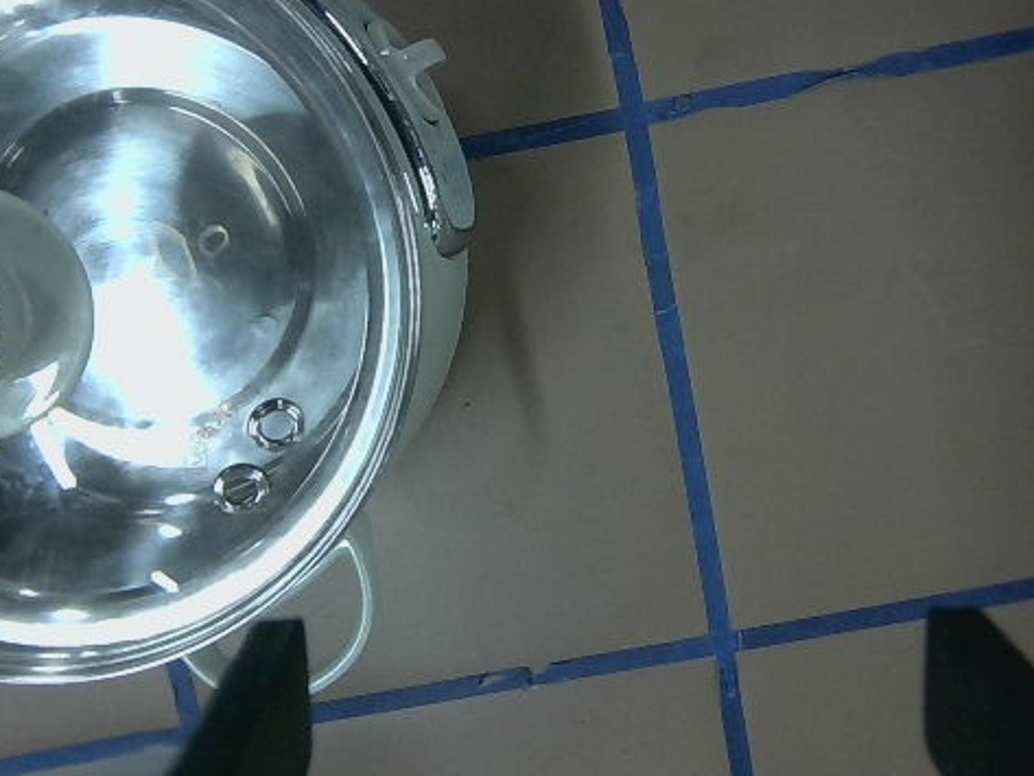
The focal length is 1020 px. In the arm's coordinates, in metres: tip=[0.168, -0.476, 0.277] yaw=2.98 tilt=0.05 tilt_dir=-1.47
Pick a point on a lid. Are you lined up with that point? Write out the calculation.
Lid: pixel (55, 49)
Where the gripper would land: (572, 364)
Offset right in the picture ≈ -0.177 m
Offset up in the picture ≈ 0.125 m
Picture right, in the arm's axes = (cos(yaw), sin(yaw)) = (cos(2.98), sin(2.98)) = (-0.987, 0.161)
Picture up, in the arm's axes = (-sin(yaw), cos(yaw)) = (-0.161, -0.987)
Move = offset right * picture right + offset up * picture up = -0.177 * (-0.987, 0.161) + 0.125 * (-0.161, -0.987) = (0.155, -0.152) m
Goal = tip + move = (0.168, -0.476) + (0.155, -0.152) = (0.323, -0.628) m
Distance to move = sqrt(0.155^2 + (-0.152)^2) = 0.217 m
Lined up (within 0.02 m)? 0.217 >= 0.02, so no
